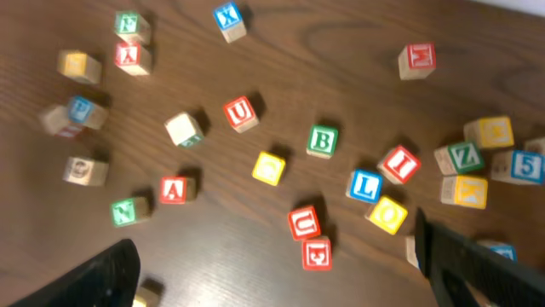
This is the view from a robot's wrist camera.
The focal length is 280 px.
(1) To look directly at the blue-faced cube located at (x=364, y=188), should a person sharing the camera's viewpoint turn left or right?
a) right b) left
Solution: a
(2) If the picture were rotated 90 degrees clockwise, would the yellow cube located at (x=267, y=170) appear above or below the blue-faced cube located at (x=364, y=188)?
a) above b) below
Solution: a
